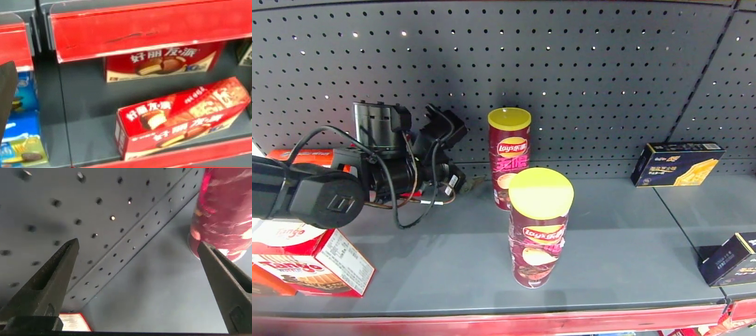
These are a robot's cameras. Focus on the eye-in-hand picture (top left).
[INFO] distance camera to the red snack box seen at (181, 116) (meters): 0.52
